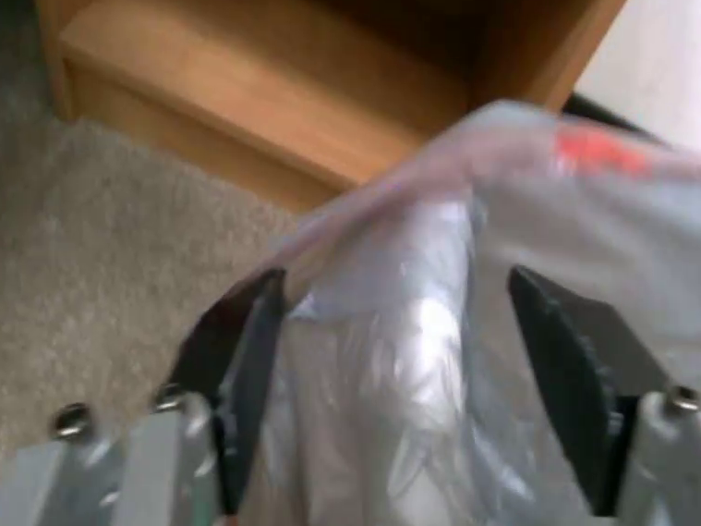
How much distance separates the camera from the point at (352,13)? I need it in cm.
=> The z-distance from the camera to the point at (352,13) is 51.1 centimeters.
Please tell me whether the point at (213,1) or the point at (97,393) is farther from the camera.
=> Depth comparison of the point at (213,1) and the point at (97,393): the farther is the point at (213,1).
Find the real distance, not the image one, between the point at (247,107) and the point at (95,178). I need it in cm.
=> From the point at (247,107) to the point at (95,178) it is 14.2 centimeters.
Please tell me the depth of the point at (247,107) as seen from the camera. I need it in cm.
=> Relative to the camera, the point at (247,107) sits at a depth of 39.7 centimeters.
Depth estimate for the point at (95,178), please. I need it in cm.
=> In this image, the depth of the point at (95,178) is roughly 39.9 centimeters.
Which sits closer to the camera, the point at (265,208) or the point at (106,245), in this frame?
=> Depth-wise, of the point at (265,208) and the point at (106,245), the nearer is the point at (106,245).
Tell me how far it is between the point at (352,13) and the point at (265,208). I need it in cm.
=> The point at (352,13) and the point at (265,208) sit about 20.4 centimeters from each other.
